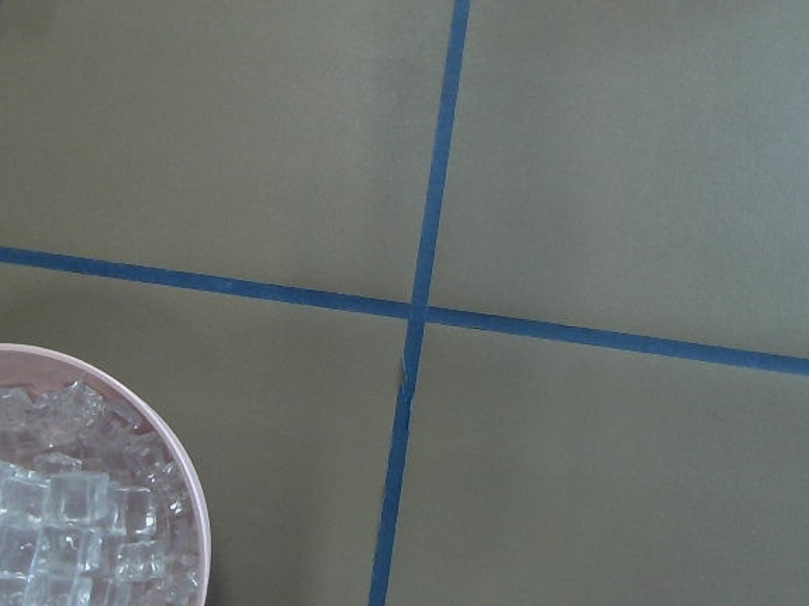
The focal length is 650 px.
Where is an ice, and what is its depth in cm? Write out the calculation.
Pixel: (13, 549)
Edge pixels: (9, 573), (16, 526)
Size in pixels = sqrt((16 - 9)**2 + (573 - 526)**2) = 48 px
Real size ~ 2.4 cm
Distance from the camera = focal length * real size / size in pixels = 650 * 2.4 / 48 = 32.5 cm
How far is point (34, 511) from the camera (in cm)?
33.3
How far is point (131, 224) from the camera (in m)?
0.412
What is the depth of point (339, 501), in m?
0.389
